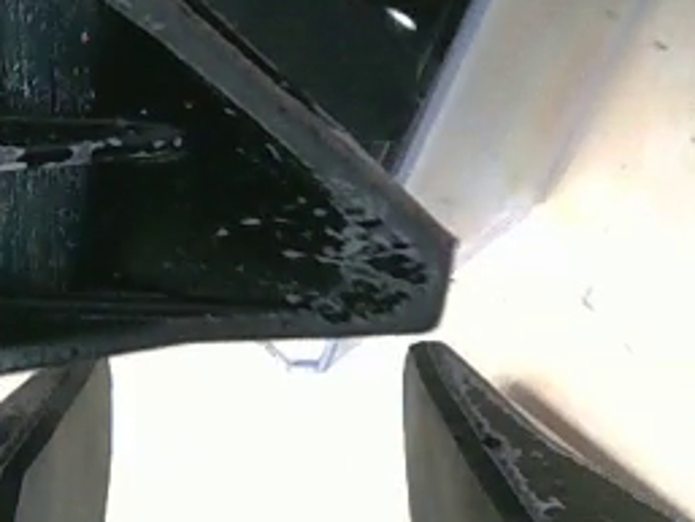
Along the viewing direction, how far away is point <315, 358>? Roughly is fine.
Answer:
approx. 0.27 m
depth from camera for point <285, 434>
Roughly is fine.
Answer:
approx. 0.29 m
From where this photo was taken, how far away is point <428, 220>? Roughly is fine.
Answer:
approx. 0.13 m
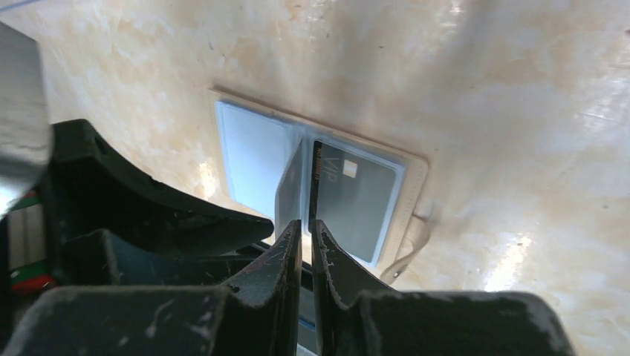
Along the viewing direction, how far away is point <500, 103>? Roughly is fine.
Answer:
approx. 0.14 m
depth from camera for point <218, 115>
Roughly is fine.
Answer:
approx. 0.23 m
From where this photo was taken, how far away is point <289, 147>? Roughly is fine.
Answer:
approx. 0.22 m
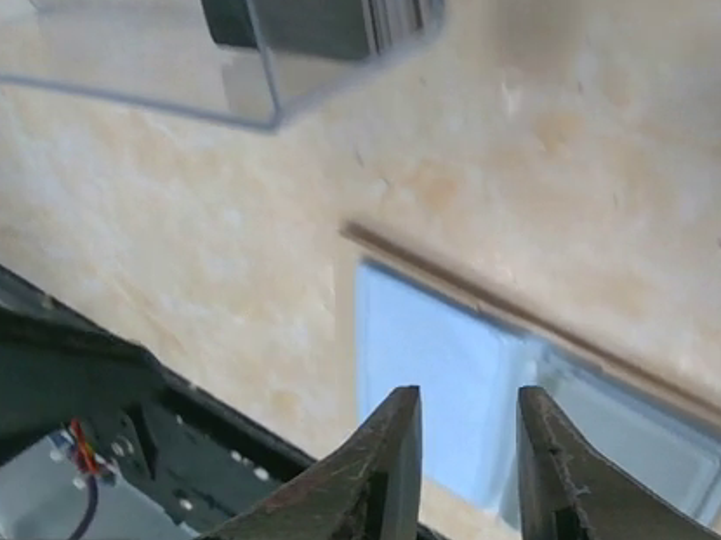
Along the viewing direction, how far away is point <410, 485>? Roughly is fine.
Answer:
approx. 0.13 m
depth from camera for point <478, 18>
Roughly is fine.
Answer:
approx. 0.19 m
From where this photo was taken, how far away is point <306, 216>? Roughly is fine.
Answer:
approx. 0.28 m
